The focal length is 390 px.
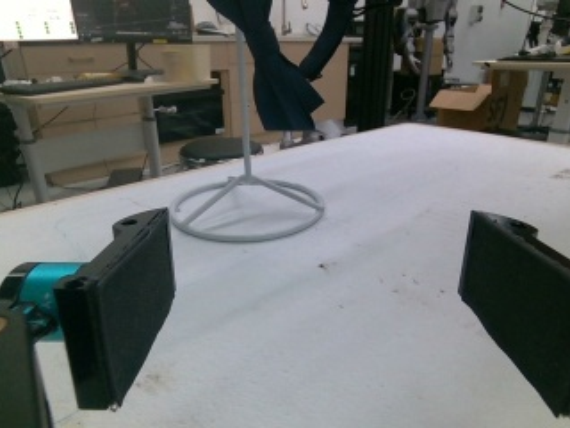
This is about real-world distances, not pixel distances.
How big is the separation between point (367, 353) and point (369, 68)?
2730 millimetres

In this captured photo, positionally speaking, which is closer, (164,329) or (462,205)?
(164,329)

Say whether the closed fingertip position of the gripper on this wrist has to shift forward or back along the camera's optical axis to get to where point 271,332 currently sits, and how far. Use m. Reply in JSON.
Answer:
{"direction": "forward", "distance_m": 0.085}

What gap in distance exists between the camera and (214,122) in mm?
2948

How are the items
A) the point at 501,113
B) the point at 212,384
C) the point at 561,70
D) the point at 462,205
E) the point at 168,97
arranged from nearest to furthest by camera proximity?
the point at 212,384 → the point at 462,205 → the point at 561,70 → the point at 501,113 → the point at 168,97

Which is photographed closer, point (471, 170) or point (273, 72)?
point (273, 72)

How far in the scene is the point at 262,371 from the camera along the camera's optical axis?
175mm

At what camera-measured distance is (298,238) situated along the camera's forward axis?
0.296m

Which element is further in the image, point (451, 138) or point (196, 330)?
point (451, 138)

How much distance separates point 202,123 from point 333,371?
9.412 feet

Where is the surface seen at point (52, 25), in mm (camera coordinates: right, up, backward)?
(-898, 726, -1470)

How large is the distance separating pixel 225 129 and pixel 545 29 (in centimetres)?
263.0

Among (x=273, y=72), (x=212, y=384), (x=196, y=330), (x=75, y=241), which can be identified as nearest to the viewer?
(x=212, y=384)

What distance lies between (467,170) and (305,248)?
0.894ft

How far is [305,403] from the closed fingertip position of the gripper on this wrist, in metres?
0.084

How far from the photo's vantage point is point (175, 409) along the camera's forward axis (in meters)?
0.157

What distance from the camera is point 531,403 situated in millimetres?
158

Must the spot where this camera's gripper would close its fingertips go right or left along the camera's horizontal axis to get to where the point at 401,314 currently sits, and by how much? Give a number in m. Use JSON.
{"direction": "right", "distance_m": 0.055}

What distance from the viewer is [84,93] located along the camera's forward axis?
128.9 centimetres

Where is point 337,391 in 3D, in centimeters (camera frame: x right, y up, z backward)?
(2.2, -7.6, -16.5)

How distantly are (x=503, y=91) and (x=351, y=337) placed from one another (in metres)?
2.382

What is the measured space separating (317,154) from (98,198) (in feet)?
0.897

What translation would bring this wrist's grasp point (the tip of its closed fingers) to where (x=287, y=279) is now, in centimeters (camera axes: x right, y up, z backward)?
(-0.6, -3.4, -13.1)

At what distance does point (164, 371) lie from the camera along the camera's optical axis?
6.90 inches

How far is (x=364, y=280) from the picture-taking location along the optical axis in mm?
242

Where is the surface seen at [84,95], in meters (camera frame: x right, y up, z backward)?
(-0.673, 0.398, -1.283)

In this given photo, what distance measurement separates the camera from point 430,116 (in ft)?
11.547
